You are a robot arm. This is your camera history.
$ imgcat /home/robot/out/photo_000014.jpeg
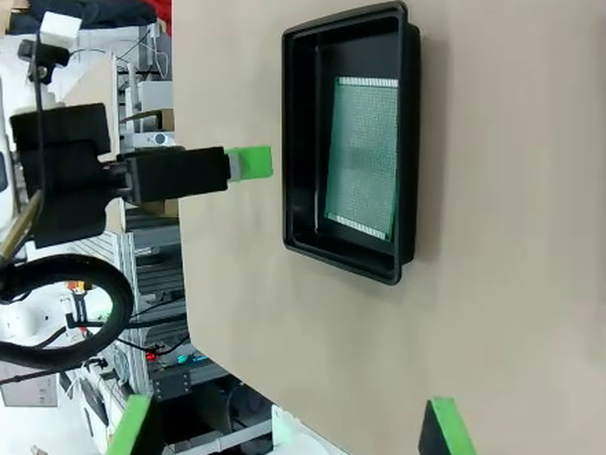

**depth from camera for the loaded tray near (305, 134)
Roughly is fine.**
0.41 m.

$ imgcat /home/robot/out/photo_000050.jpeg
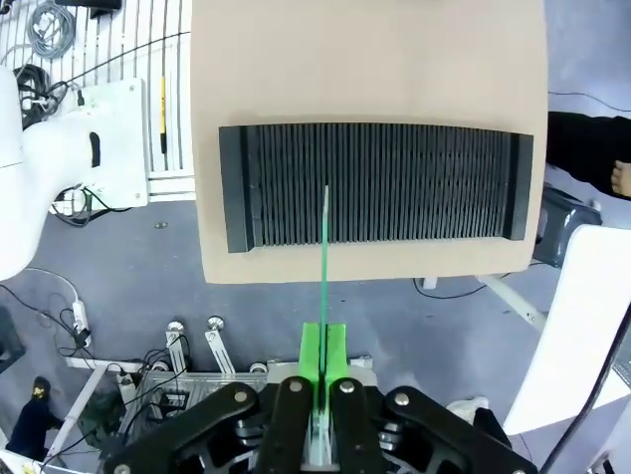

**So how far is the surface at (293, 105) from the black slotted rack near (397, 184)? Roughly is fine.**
0.19 m.

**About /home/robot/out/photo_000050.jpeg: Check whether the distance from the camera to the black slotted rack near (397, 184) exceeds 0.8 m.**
No.

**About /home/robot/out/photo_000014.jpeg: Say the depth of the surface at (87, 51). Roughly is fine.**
3.00 m.

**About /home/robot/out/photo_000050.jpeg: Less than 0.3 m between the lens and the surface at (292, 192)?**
No.

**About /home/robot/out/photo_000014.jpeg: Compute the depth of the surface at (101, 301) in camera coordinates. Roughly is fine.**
1.60 m.

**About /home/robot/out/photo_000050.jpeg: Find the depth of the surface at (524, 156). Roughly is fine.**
0.50 m.

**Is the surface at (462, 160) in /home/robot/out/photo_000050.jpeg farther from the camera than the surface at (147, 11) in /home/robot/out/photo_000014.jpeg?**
No.

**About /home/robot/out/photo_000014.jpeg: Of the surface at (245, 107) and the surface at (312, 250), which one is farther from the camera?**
The surface at (245, 107).

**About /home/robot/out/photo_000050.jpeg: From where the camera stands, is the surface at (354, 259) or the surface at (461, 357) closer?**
The surface at (354, 259).

